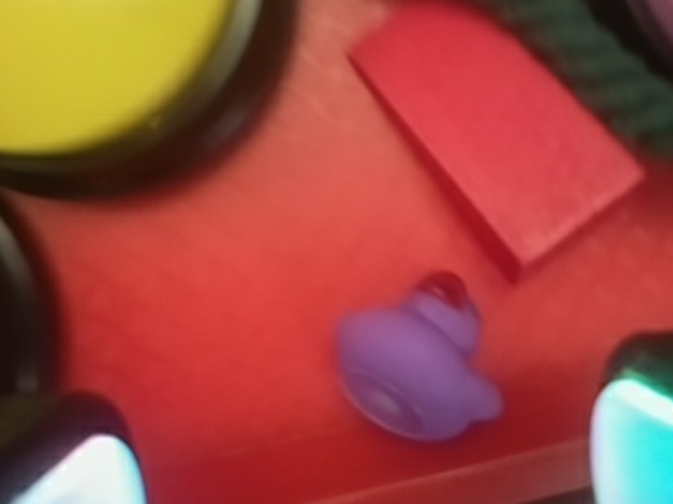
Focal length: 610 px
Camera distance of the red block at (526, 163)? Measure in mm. 116
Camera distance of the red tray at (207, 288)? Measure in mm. 131
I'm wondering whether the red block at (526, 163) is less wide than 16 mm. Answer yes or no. No
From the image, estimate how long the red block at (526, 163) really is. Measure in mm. 59
